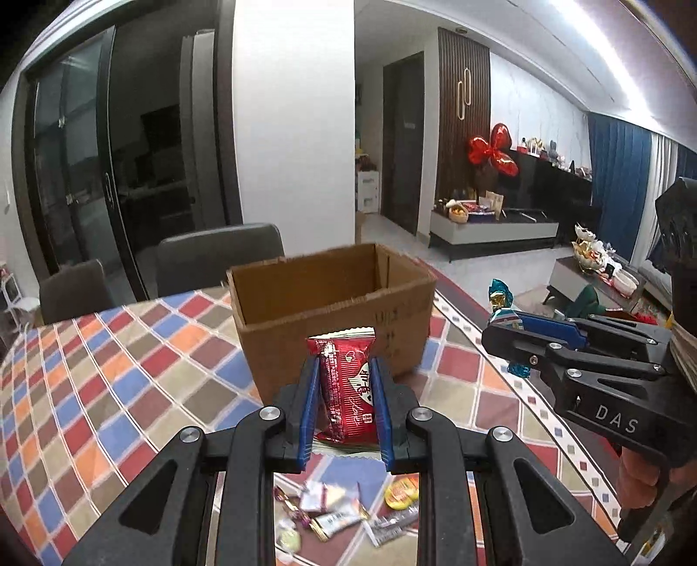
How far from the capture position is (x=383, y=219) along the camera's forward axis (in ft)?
10.947

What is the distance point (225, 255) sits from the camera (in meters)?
0.633

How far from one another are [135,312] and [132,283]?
1.072 meters

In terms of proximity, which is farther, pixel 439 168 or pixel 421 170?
pixel 421 170

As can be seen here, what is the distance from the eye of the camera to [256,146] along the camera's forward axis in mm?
1049

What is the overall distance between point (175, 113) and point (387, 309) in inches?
138.42

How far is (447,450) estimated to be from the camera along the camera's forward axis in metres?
0.061

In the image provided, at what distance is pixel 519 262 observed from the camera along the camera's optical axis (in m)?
2.321

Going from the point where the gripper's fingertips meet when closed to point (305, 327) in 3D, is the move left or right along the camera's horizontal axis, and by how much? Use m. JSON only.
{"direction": "left", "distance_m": 0.038}

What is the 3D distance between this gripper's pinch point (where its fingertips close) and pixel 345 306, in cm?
13.0

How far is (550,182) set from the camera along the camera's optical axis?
8.016 feet

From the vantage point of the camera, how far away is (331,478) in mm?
245

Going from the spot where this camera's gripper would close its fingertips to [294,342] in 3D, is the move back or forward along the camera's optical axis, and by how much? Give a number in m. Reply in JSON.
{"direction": "forward", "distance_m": 0.122}

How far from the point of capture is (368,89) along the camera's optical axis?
2.879 metres

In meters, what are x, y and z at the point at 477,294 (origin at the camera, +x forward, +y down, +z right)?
(1.841, -0.009, 0.987)

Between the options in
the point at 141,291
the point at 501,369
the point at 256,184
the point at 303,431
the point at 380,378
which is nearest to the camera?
the point at 303,431

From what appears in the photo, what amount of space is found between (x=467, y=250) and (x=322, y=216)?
1584 millimetres

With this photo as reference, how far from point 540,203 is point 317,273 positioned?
3516 millimetres

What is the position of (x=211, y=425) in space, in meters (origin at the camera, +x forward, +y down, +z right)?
(0.291, 0.170, -0.177)

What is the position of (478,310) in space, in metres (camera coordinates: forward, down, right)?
(0.489, 0.029, 0.265)

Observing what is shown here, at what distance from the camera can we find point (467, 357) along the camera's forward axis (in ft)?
1.294

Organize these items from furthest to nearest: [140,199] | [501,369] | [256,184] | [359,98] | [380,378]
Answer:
[359,98], [140,199], [256,184], [501,369], [380,378]

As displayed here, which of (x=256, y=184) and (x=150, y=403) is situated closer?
(x=150, y=403)

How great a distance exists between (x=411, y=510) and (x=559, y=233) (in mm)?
4117

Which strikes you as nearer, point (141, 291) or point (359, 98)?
point (141, 291)

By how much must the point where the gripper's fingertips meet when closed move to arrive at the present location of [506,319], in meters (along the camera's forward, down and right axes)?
(0.008, -0.021, 0.096)

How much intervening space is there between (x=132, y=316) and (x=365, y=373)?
62.7cm
